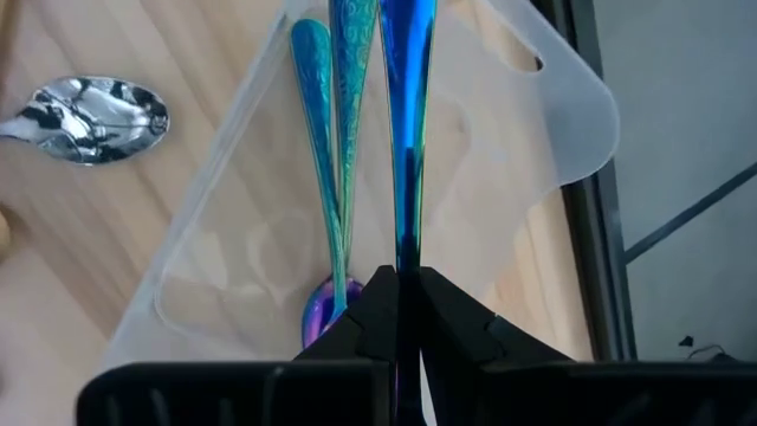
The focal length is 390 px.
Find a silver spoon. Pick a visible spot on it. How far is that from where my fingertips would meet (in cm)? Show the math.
Where the fingertips would meet: at (413, 279), depth ≈ 10.9 cm
Silver spoon: at (92, 118), depth ≈ 14.5 cm
Ahead = object depth - fingertip depth = 14.5 - 10.9 = 3.6 cm
Right of the fingertips ≈ -11.8 cm
Down from the fingertips ≈ -5.5 cm
Distance = √(ahead² + right² + down²) = √(3.6² + (-11.8)² + (-5.5)²) = 13.5 cm
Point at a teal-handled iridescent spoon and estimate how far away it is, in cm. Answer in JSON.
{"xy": [311, 40], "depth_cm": 17.3}
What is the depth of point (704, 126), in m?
1.693
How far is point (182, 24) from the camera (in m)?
0.162
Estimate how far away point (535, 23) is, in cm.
22.5
